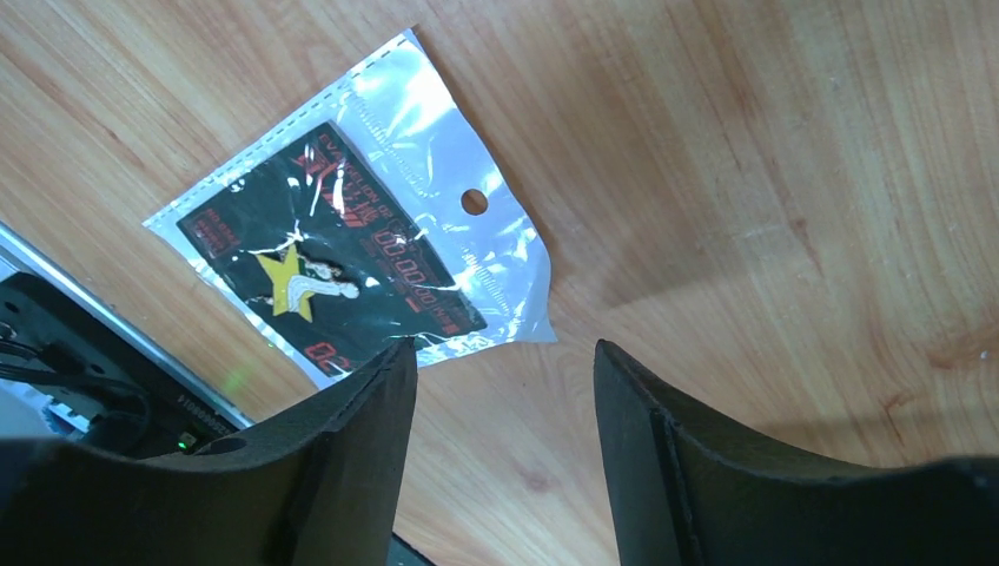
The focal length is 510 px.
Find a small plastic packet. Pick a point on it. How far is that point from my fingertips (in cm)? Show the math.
Where the fingertips would meet: at (503, 347), depth ≈ 14.9 cm
Small plastic packet: at (328, 230), depth ≈ 16.0 cm
Ahead = object depth - fingertip depth = 16.0 - 14.9 = 1.1 cm
Right of the fingertips ≈ -5.5 cm
Down from the fingertips ≈ -3.5 cm
Distance = √(ahead² + right² + down²) = √(1.1² + (-5.5)² + (-3.5)²) = 6.6 cm
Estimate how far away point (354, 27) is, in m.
0.12
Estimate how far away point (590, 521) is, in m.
0.24
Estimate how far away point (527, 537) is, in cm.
26.6
